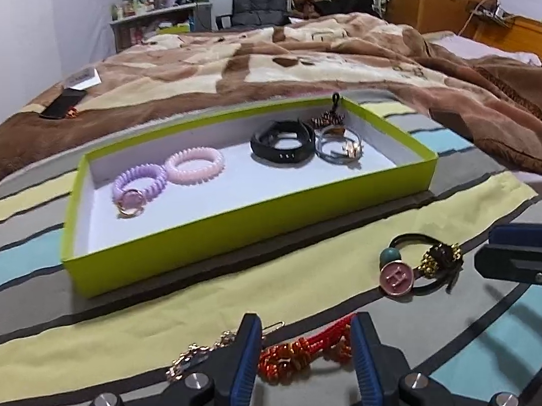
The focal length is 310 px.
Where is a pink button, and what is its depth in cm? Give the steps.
Location: (397, 278)
Edge pixels: (379, 278), (414, 278)
Apparent size = 414 − 379 = 35 px
Real size ≈ 2.0 cm
Depth = focal length × real size ÷ apparent size = 310 × 2.0 ÷ 35 = 17.7 cm
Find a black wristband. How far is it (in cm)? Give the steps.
Location: (262, 141)
Edge pixels: (250, 142), (314, 142)
Apparent size = 314 − 250 = 64 px
Real size ≈ 5.7 cm
Depth = focal length × real size ÷ apparent size = 310 × 5.7 ÷ 64 = 27.6 cm
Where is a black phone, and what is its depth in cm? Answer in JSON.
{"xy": [69, 98], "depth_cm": 58.5}
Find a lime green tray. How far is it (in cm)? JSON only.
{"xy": [170, 235], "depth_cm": 15.8}
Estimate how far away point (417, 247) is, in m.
0.199
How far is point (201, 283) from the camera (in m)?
0.170
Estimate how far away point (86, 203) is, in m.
0.205
